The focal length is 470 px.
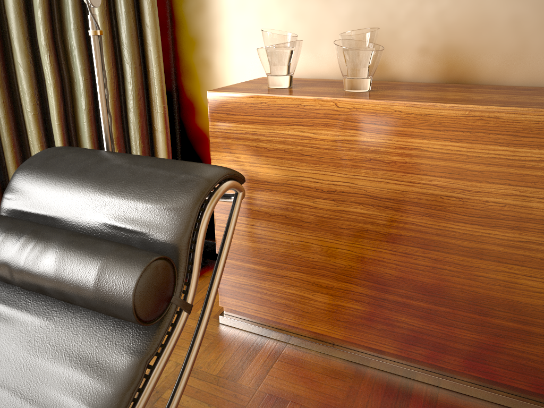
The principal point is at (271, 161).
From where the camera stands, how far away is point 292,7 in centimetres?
179

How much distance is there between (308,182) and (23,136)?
3.94 feet

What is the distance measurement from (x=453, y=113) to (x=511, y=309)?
574mm

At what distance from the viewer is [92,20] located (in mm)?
1319

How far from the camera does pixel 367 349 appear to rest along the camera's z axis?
1573mm

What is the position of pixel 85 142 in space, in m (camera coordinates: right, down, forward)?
(-0.73, -0.08, 1.85)

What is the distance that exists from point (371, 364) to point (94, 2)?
1.41 meters

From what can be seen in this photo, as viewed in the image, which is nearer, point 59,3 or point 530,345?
point 530,345

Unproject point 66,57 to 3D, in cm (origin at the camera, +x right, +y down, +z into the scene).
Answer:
(-79, -40, 181)

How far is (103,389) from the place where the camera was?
84 centimetres

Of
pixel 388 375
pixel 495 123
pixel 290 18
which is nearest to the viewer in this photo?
pixel 495 123

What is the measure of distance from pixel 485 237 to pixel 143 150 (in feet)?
4.24

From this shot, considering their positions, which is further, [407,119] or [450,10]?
[450,10]

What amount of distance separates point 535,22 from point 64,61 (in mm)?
1671

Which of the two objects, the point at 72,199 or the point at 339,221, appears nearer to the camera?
the point at 72,199

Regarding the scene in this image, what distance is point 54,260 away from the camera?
897 mm

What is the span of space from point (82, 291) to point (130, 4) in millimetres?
1242

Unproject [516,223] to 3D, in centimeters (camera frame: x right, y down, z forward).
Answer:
(64, 16, 124)

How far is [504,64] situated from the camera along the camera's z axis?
5.05 ft

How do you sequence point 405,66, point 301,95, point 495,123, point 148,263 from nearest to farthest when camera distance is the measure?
point 148,263 → point 495,123 → point 301,95 → point 405,66

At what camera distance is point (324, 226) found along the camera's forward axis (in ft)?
4.88

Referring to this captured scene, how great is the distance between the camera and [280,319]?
5.45ft

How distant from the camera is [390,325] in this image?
148 centimetres
